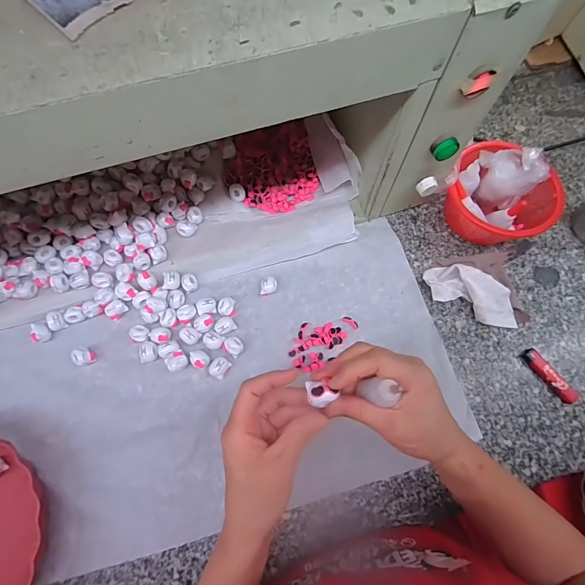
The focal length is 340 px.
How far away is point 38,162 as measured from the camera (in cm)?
24.3

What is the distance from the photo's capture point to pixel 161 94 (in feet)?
0.757

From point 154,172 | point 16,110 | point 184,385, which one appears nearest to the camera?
point 16,110

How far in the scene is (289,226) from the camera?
19.39 inches

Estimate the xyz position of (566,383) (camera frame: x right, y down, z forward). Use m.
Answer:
(0.347, 0.115, 0.431)

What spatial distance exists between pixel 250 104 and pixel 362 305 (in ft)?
0.974

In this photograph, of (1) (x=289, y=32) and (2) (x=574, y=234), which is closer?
(1) (x=289, y=32)

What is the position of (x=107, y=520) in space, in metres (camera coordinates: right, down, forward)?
(-0.206, 0.254, 0.380)

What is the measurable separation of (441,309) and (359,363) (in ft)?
0.869

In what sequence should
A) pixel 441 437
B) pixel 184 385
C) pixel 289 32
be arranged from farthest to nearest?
pixel 184 385, pixel 441 437, pixel 289 32

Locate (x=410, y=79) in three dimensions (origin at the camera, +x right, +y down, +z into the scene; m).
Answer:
(0.100, -0.182, 0.292)

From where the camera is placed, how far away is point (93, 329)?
461mm

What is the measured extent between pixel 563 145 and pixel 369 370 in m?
0.602

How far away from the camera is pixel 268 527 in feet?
0.818

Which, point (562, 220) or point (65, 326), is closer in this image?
point (65, 326)

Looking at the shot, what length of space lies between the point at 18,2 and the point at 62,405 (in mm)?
396

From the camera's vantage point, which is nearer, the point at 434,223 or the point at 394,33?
the point at 394,33

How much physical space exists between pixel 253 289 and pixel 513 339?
35.9 centimetres

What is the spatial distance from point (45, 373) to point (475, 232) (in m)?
0.600

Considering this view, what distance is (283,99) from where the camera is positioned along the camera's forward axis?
0.269 metres

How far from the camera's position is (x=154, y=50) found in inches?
8.95

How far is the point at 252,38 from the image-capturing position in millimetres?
234

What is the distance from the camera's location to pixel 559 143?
1.905 ft
